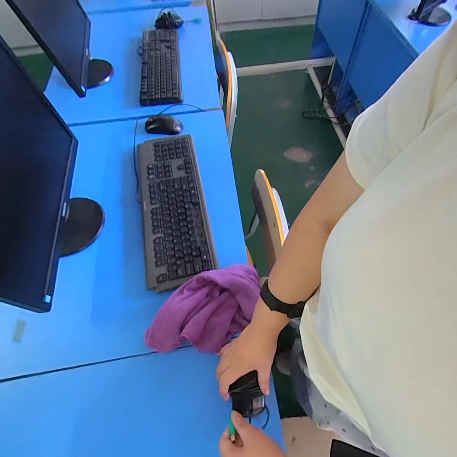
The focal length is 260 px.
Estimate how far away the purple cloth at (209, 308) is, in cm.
54.2
